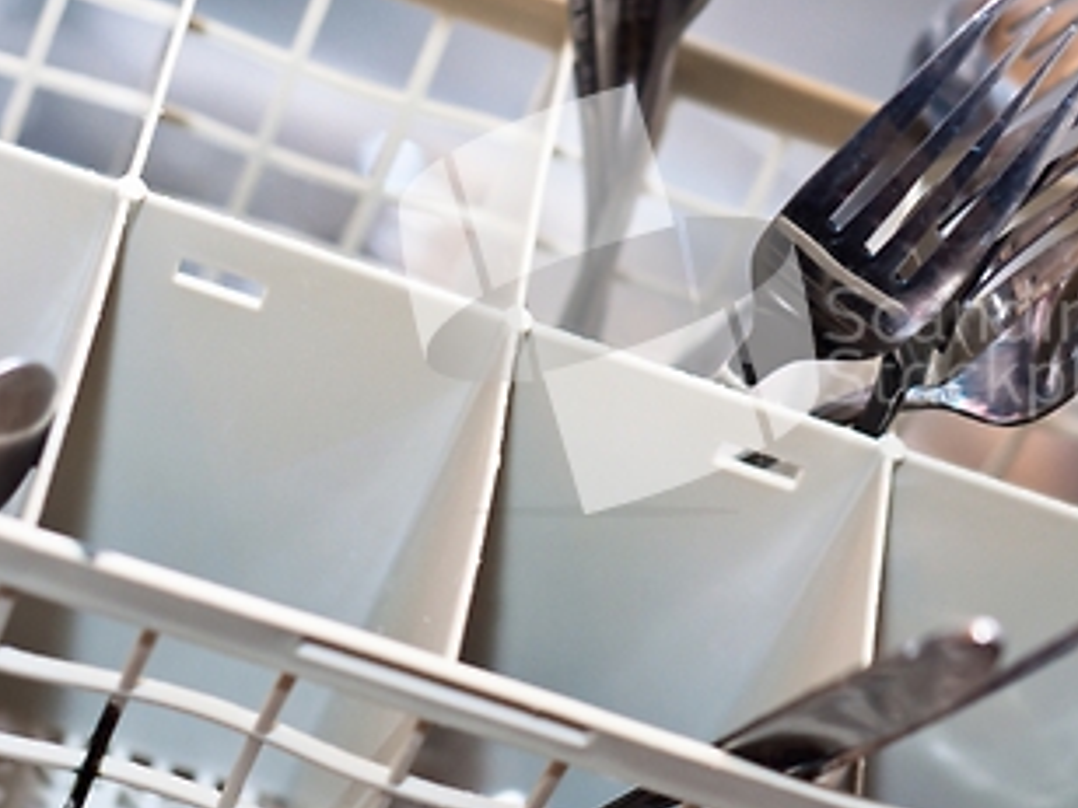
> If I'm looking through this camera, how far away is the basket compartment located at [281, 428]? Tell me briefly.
Estimated at 0.403 metres.
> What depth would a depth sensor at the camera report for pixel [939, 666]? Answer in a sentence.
Pixel [939, 666] sits about 0.300 metres away.
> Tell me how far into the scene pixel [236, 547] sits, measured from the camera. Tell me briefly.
Approximately 0.410 metres.
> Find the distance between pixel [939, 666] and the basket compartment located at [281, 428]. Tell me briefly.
Approximately 0.151 metres.
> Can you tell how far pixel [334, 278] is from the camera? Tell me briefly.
Somewhere near 0.386 metres.
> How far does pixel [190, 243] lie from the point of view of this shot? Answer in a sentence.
I'd estimate 0.381 metres.
